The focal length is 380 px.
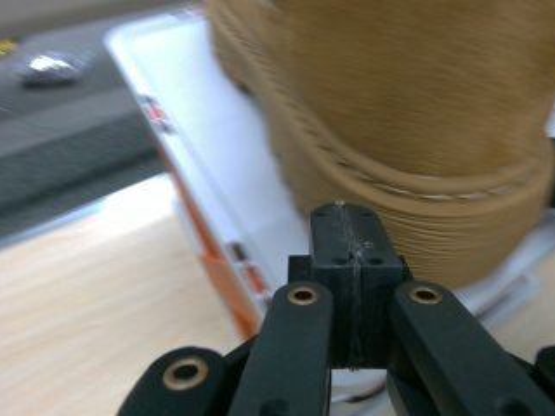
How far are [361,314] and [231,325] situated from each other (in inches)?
9.69

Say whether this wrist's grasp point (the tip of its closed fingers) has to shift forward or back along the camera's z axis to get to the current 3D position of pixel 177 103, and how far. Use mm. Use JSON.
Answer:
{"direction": "forward", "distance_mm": 94}

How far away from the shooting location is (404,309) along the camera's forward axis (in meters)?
0.065

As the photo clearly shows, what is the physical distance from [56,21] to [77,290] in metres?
1.283

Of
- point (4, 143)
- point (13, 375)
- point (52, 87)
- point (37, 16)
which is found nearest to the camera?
point (13, 375)

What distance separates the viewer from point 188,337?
0.983 ft

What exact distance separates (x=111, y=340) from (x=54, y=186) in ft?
3.923

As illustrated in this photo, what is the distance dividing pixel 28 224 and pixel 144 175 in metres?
0.367

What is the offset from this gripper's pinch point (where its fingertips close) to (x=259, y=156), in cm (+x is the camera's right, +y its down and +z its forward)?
(-2.8, -3.1, 6.6)

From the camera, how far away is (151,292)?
326 millimetres

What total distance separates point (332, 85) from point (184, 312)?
25.0cm

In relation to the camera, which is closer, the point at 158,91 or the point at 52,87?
the point at 158,91

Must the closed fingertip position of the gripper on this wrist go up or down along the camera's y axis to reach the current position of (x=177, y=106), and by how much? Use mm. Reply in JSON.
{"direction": "up", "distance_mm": 61}

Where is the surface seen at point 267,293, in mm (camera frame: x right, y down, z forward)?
(-3, 30, 132)

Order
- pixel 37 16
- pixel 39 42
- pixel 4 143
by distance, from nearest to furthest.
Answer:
pixel 37 16 < pixel 4 143 < pixel 39 42

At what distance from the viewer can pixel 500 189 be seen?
114 mm

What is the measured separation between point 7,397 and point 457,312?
0.330 m

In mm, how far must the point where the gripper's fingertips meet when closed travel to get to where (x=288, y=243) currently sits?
37

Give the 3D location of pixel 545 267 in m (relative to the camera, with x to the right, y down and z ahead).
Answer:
(0.243, 0.054, 0.319)

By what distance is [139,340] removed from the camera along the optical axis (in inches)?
11.83

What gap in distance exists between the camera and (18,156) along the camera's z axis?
1.416 m

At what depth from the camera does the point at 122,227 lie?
0.369 meters

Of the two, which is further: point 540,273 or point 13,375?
point 540,273

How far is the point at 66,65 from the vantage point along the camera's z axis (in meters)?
1.721

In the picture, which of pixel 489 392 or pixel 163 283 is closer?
pixel 489 392

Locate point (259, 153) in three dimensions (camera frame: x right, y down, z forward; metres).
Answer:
(-0.008, -0.026, 0.180)

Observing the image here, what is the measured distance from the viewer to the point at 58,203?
126.8 cm
